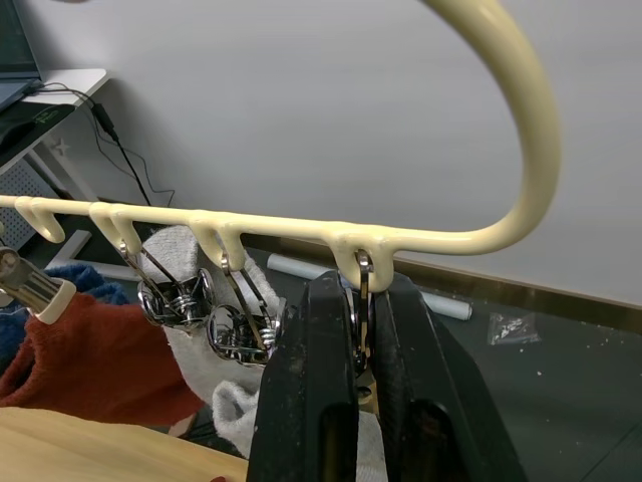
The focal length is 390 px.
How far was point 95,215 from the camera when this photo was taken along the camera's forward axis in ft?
0.35

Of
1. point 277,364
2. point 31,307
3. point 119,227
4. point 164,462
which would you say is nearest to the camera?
point 277,364

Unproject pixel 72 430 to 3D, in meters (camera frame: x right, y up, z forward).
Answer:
(-0.215, -0.164, 0.331)

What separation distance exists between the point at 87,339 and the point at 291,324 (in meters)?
0.16

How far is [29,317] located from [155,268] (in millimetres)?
99

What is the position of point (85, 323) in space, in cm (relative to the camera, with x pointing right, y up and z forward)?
(-11.7, -4.2, 19.0)

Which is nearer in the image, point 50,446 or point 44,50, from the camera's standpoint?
point 50,446

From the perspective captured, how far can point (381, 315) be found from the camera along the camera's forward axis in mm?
79

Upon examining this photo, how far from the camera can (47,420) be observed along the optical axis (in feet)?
1.11

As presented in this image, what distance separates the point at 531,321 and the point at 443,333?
108.9 centimetres

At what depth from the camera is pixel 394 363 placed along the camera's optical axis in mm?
67

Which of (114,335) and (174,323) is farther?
(114,335)

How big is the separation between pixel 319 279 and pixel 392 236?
2.2 centimetres

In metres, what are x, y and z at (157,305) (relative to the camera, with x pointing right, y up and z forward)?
(-0.052, -0.021, 0.123)

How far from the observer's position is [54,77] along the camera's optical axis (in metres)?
0.93

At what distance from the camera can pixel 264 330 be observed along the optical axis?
0.386ft

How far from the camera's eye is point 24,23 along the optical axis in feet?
2.94

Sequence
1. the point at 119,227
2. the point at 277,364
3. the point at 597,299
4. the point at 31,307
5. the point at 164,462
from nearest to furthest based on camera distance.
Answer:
the point at 277,364
the point at 119,227
the point at 31,307
the point at 164,462
the point at 597,299

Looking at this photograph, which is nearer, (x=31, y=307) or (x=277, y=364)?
(x=277, y=364)

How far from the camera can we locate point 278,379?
2.54 inches

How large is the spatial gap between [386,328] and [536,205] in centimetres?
3.4

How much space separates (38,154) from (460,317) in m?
1.11

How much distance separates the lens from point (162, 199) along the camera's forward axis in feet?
4.08
